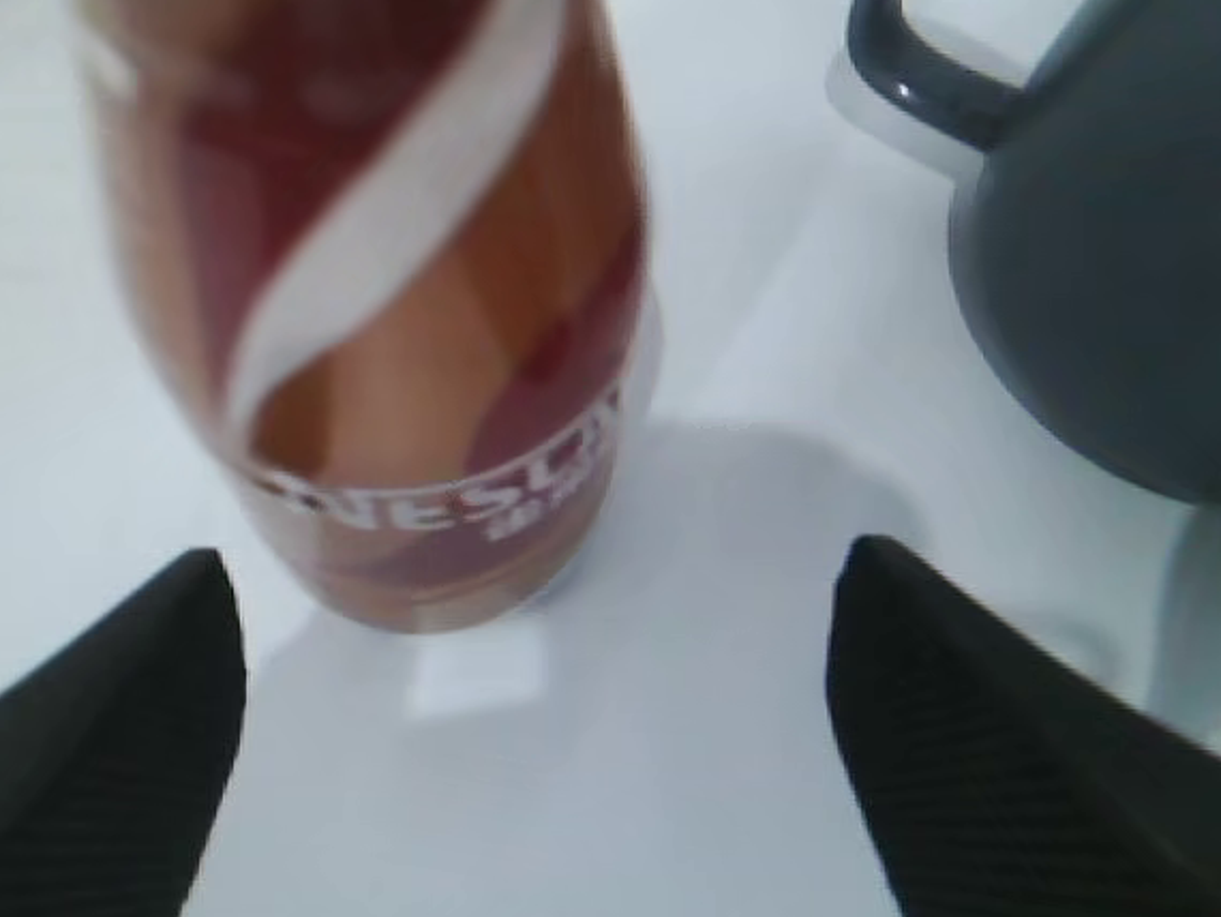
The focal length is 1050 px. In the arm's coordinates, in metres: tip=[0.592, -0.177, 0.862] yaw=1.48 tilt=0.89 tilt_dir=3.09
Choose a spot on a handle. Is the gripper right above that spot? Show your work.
Handle: at (907, 71)
Going straight down, the gripper lands at: (558, 730)
Error right in the picture ≈ 0.079 m
Error up in the picture ≈ 0.136 m
Picture right, in the arm's axes = (cos(yaw), sin(yaw)) = (cos(1.48), sin(1.48)) = (0.091, 0.996)
Picture up, in the arm's axes = (-sin(yaw), cos(yaw)) = (-0.996, 0.091)
Move = error right × picture right + error up × picture up = 0.079 × (0.091, 0.996) + 0.136 × (-0.996, 0.091) = (-0.128, 0.091) m
Goal = tip + move = (0.592, -0.177) + (-0.128, 0.091) = (0.464, -0.086) m
Distance to move = √((-0.128)² + 0.091²) = 0.157 m
Lined up (within 0.02 m)? 0.157 ≥ 0.02, so no
